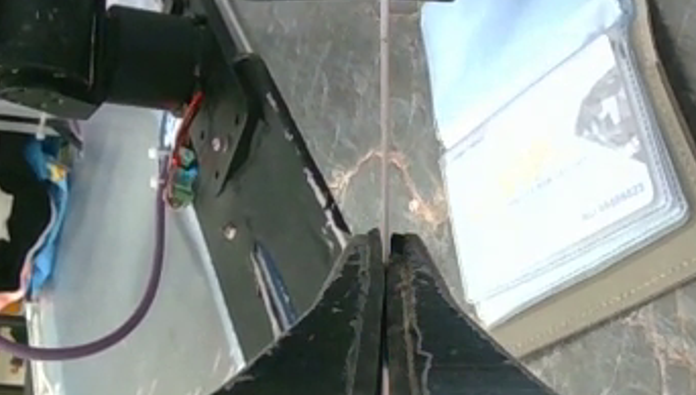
Question: How far would I have to move to get from point (214, 123) to point (98, 279) in a straight line, in centimeters?
Answer: Around 30.2 centimeters, point to point.

Question: Compute the depth of point (98, 279) in camera coordinates. [centimeters]
Answer: About 78.6 centimeters from the camera.

Question: Which is farther out, point (420, 273) or point (37, 35)?
Answer: My answer is point (37, 35).

Question: I need to know which of point (542, 143) and point (214, 123) is farther from the camera.
Answer: It's point (214, 123).

Question: How much distance separates the camera from point (94, 371), in centimeters?
Answer: Roughly 77.7 centimeters from the viewpoint.

Question: How far does the camera sit from point (141, 389), in centimeters?
Answer: The camera is 65.7 centimeters from point (141, 389).

Question: Distance between point (94, 371) and point (542, 143) please
[centimeters]
Answer: They're about 59.6 centimeters apart.

